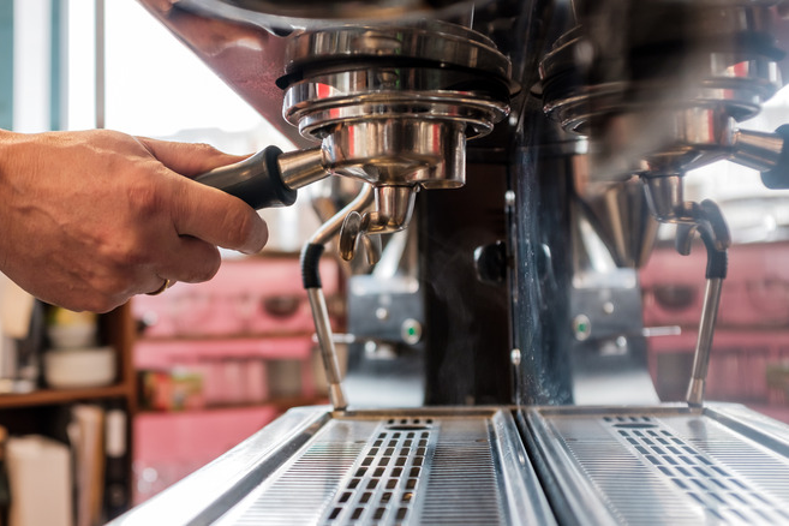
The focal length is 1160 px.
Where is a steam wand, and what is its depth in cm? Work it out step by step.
Location: (715, 268)
Opposite edges: (679, 174), (703, 402)
Apparent span = sqrt((703 - 679)^2 + (402 - 174)^2) = 229 px
Physical span: about 13.0 cm
Depth = focal length * physical span / apparent span = 1160 * 13.0 / 229 = 65.9 cm
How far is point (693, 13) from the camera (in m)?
0.59
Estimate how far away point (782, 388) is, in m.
0.62
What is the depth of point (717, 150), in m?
0.64
